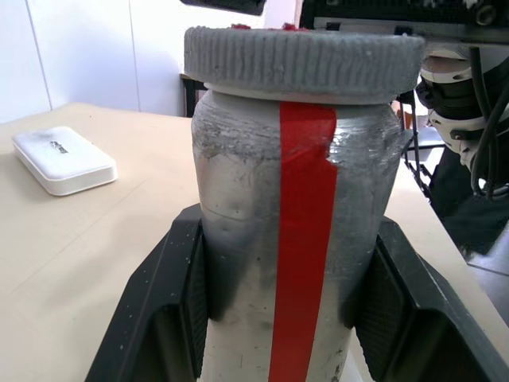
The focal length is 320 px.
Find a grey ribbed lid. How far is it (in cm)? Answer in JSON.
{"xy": [363, 68], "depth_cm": 5.4}
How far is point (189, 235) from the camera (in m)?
0.072
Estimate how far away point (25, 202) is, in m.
0.383
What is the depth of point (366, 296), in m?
0.074
